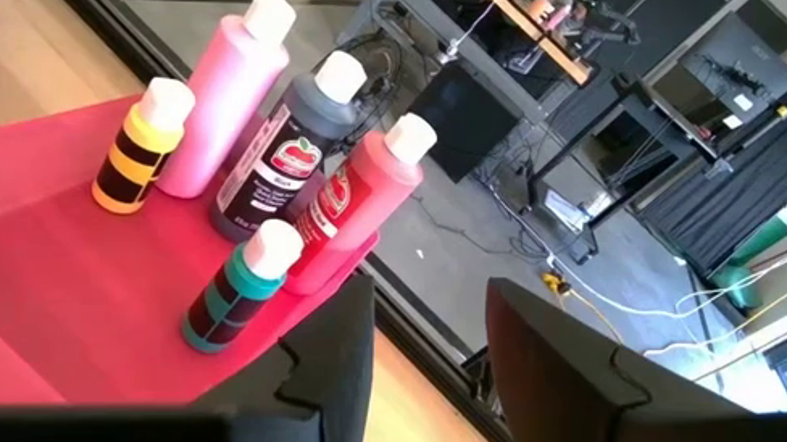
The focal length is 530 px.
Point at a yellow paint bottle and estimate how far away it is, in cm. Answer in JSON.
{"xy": [150, 134], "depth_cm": 31.8}
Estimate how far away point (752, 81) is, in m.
2.609
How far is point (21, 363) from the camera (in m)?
0.200
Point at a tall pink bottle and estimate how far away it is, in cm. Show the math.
Position in the image: (244, 62)
Endpoints: (191, 77), (255, 111)
Size in pixels = √((255 - 191)² + (111 - 77)²) = 72 px
Actual size ≈ 4.6 cm
Depth = focal length × actual size / size in pixels = 530 × 4.6 / 72 = 33.9 cm
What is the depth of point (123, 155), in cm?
32.5
